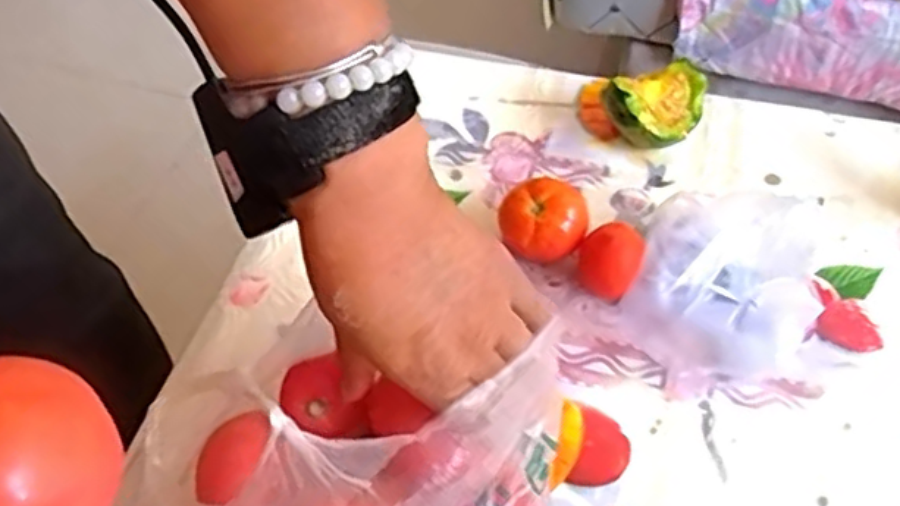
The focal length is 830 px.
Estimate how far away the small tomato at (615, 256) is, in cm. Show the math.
Edges: (610, 221), (610, 302)
Actual size: about 5.4 cm
Apparent size = 302 - 221 = 81 px
Depth = focal length * actual size / apparent size = 830 * 5.4 / 81 = 55.3 cm
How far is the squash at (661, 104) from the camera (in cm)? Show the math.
Edges: (602, 97), (705, 97)
Actual size: about 7.9 cm
Apparent size = 705 - 602 = 103 px
Depth = focal length * actual size / apparent size = 830 * 7.9 / 103 = 63.7 cm
